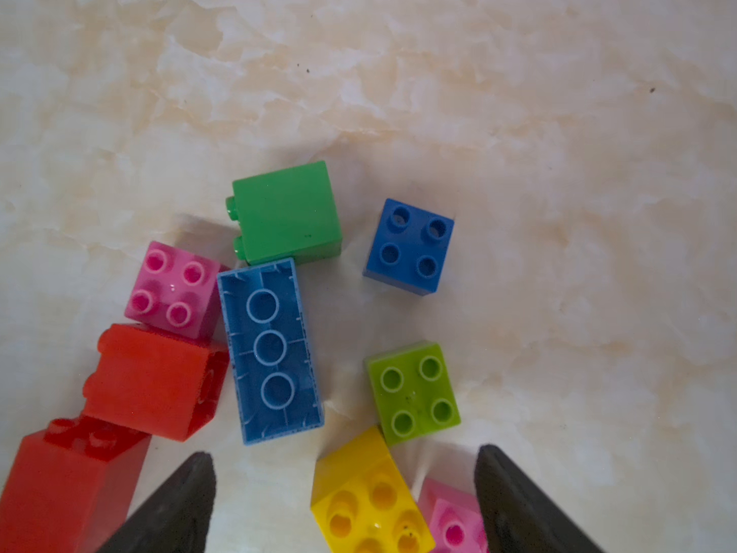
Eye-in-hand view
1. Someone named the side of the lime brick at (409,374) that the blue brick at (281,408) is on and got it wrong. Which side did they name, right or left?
right
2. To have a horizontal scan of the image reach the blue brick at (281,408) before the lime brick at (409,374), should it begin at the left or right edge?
left
